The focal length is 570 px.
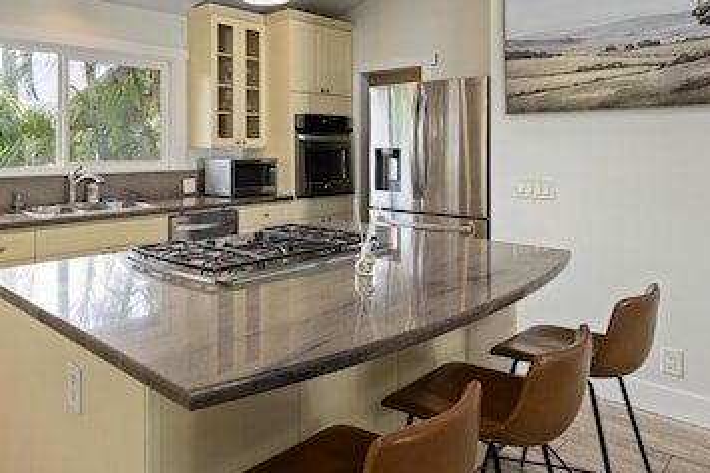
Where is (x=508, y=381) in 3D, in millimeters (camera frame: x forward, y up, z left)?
(1963, -442, -459)

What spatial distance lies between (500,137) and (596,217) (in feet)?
2.22

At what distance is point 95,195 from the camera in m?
3.75

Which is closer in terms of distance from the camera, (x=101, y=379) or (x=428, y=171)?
(x=101, y=379)

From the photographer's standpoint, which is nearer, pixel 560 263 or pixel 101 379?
pixel 101 379

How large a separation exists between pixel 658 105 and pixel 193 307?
262cm

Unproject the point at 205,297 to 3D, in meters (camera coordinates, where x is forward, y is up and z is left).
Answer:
(1.51, -0.16, 0.41)

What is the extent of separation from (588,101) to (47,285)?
283cm

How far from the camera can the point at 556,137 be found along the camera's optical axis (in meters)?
3.36

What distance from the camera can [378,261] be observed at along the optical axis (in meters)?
2.08

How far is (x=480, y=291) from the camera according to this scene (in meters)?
1.73

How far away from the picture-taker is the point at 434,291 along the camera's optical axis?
1697mm

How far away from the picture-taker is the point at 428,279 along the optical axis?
1.84m

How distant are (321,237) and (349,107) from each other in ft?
10.2

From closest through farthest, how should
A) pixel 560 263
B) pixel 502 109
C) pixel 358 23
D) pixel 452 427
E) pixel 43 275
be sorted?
1. pixel 452 427
2. pixel 43 275
3. pixel 560 263
4. pixel 502 109
5. pixel 358 23

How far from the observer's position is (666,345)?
3211mm

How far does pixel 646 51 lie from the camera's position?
3.02 meters

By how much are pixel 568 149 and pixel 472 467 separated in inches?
97.3

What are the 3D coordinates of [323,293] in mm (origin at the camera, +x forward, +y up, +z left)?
(1599, -152, 96)

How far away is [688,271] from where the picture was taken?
3.12 m

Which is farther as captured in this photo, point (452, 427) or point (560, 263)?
point (560, 263)

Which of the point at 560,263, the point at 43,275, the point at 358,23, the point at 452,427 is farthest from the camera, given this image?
the point at 358,23

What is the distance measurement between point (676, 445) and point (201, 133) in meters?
3.42
